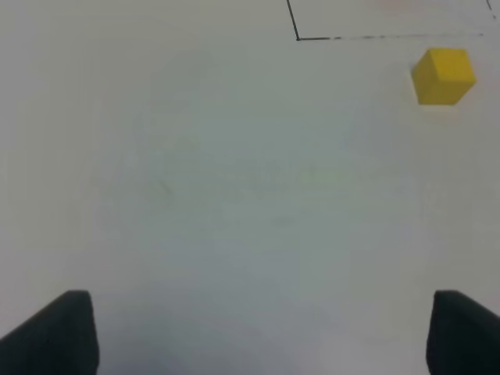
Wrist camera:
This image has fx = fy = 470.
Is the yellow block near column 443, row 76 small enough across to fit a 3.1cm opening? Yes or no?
No
